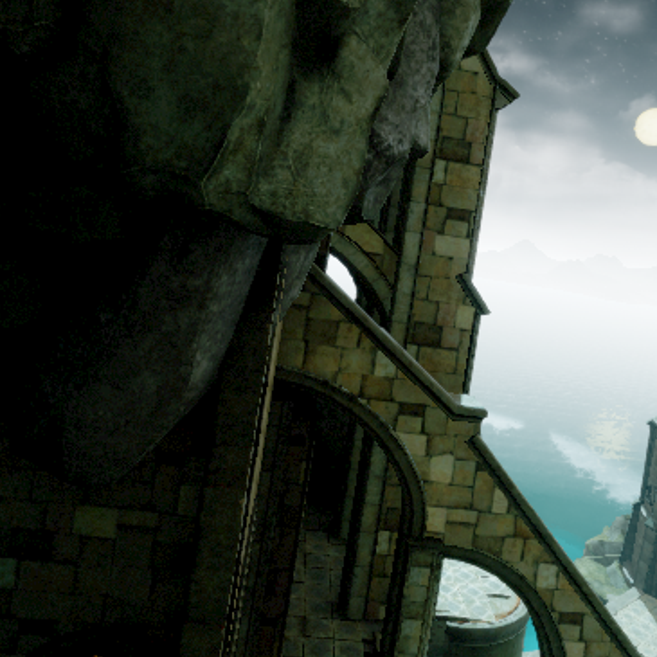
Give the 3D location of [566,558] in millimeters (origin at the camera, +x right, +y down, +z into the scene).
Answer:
(5248, 4911, 13112)

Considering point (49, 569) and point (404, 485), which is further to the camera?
point (404, 485)

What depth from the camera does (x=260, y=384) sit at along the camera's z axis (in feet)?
26.8

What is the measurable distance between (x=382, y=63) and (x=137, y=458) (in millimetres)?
5849

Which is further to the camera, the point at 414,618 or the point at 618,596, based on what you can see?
the point at 618,596

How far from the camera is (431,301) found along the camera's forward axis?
16393 mm

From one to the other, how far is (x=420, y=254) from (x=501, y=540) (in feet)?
24.2

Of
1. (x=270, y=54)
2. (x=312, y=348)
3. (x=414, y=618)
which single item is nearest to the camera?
(x=270, y=54)

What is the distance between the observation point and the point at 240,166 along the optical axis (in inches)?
228

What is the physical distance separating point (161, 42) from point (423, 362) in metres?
12.7

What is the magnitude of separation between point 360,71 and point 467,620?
17354mm

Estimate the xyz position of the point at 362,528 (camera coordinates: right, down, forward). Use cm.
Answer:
(107, 550, 1740)

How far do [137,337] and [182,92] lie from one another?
115 inches

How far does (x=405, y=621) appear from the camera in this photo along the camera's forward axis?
521 inches

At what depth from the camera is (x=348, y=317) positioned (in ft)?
39.5

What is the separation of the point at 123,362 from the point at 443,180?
11348 mm

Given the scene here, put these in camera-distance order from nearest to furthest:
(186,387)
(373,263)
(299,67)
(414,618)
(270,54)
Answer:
(270,54) → (299,67) → (186,387) → (414,618) → (373,263)

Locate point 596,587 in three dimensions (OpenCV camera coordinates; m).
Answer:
(16.79, 15.70, 37.32)

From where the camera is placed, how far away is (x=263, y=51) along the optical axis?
540 centimetres

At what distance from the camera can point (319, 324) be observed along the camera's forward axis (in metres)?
12.1

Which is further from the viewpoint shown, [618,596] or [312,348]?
[618,596]

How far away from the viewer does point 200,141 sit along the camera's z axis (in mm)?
5635

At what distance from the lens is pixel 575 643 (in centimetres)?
1357
